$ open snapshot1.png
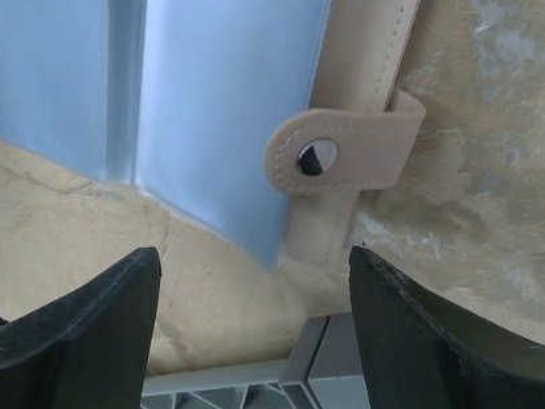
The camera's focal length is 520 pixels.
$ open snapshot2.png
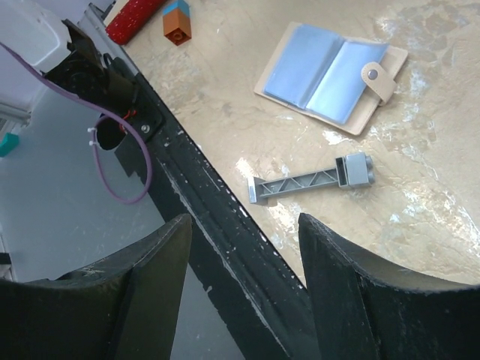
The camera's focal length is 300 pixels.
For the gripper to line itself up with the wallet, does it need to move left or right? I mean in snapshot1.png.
left

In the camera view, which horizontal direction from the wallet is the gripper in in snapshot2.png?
left

